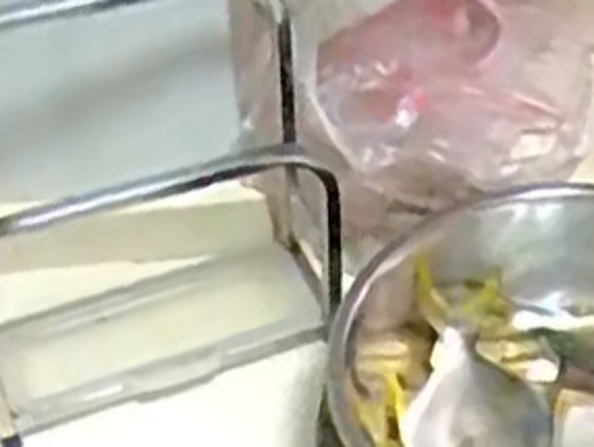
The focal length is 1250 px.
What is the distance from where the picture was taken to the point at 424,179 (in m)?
0.78

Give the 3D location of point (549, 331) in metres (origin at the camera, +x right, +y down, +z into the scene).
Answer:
(0.145, 0.062, 0.710)

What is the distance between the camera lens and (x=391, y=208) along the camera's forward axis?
0.80 metres

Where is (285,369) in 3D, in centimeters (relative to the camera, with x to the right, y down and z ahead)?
(-0.7, 9.0, 76.8)

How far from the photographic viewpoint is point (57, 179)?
0.94 metres

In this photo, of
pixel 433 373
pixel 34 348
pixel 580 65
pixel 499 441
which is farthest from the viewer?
pixel 580 65

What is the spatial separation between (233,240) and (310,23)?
17.6 cm

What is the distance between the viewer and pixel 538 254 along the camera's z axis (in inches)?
29.31

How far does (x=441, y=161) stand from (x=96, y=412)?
0.851 ft

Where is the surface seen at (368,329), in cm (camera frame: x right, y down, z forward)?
(4.3, 6.3, 74.1)

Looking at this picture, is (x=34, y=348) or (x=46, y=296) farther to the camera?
(x=46, y=296)

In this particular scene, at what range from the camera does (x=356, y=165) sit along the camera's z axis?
75.4cm

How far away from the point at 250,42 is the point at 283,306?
172 millimetres

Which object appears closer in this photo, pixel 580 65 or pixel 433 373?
pixel 433 373

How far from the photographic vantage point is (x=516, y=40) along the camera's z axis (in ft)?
2.80

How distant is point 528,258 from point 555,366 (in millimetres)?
84

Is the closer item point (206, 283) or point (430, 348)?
point (430, 348)

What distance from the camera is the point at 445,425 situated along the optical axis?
2.150ft

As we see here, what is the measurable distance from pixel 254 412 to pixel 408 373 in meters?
0.10

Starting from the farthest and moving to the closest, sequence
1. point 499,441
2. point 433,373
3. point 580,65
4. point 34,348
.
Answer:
point 580,65 → point 34,348 → point 433,373 → point 499,441

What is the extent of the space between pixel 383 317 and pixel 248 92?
0.19m

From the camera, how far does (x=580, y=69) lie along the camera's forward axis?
88.4 centimetres

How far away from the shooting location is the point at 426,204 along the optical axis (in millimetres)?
797
